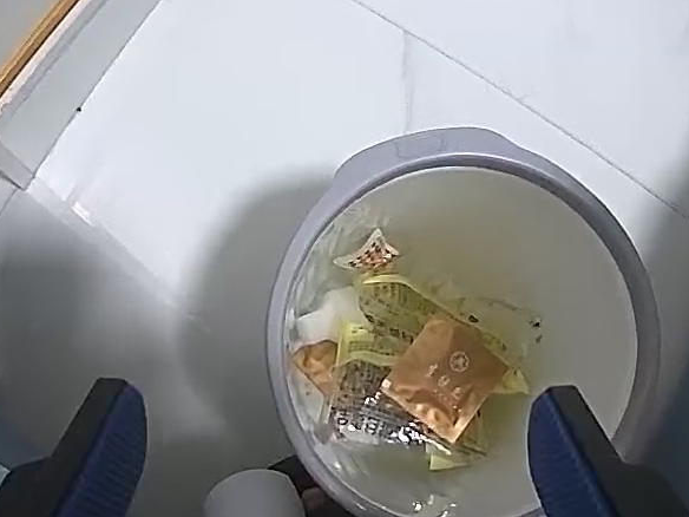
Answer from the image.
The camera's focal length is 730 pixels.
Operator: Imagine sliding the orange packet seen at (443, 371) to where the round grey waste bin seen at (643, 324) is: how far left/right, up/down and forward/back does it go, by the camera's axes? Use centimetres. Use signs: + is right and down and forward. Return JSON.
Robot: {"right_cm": 9.1, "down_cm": -4.6, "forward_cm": -11.6}
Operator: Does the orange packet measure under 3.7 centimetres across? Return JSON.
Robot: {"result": false}
